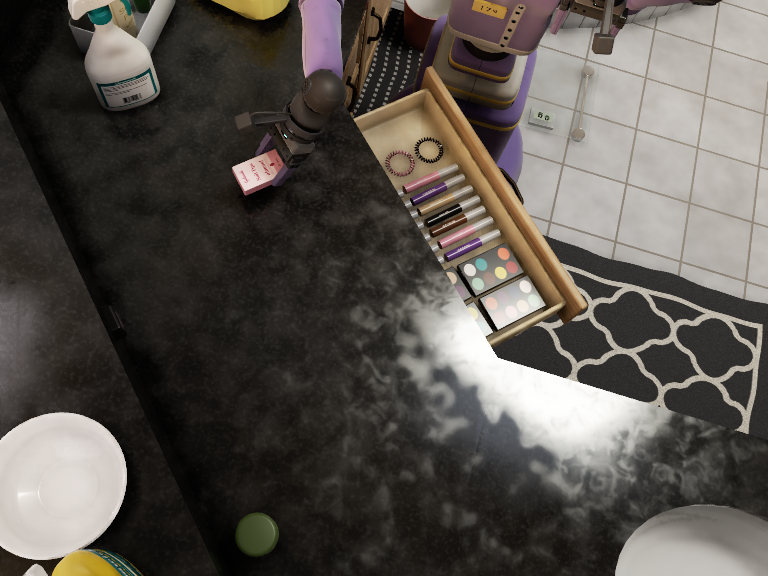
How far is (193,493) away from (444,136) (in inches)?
32.57

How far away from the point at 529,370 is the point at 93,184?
79.4cm

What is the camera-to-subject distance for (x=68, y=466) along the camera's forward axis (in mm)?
867

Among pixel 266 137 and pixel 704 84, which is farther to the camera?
pixel 704 84

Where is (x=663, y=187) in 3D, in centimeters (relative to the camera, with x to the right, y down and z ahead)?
(86.0, -30.9, 226.2)

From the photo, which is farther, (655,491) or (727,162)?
(727,162)

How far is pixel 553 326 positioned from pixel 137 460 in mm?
1416

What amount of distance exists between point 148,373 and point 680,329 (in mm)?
1548

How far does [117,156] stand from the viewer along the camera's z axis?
126.3cm

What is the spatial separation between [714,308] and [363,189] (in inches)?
52.18

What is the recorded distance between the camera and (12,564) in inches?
32.77

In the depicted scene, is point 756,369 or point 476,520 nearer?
point 476,520

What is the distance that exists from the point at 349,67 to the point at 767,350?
1.422 metres

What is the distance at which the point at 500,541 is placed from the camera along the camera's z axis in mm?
1120

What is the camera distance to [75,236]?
1208mm

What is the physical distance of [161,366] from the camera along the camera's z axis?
115.2 centimetres

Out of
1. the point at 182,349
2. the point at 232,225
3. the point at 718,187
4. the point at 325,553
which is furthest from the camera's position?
the point at 718,187

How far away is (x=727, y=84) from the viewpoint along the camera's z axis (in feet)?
7.937

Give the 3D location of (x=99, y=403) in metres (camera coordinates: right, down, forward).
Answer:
(-0.348, 0.141, 0.901)

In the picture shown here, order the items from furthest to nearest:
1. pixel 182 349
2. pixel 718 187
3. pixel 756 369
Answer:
pixel 718 187 → pixel 756 369 → pixel 182 349

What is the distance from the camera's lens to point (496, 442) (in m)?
1.169

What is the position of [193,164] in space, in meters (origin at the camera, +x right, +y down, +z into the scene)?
(-0.330, -0.214, 1.273)

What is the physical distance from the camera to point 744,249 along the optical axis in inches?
87.41
